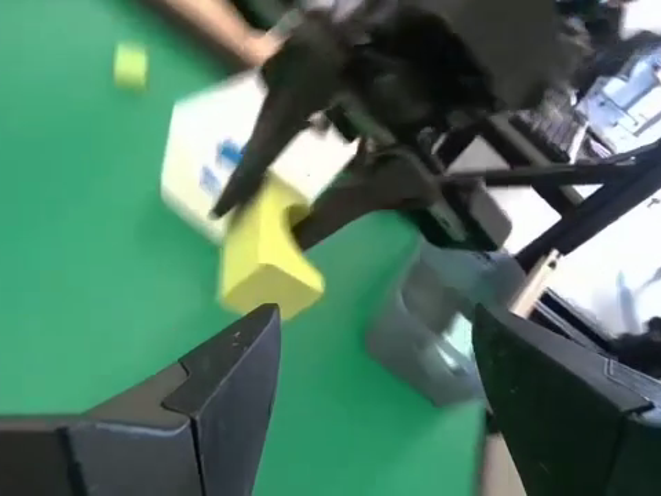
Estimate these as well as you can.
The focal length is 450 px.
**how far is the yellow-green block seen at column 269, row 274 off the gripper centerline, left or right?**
Approximately 3.5 cm left.

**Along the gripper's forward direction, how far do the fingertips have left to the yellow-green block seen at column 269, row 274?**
Roughly 5.9 cm.

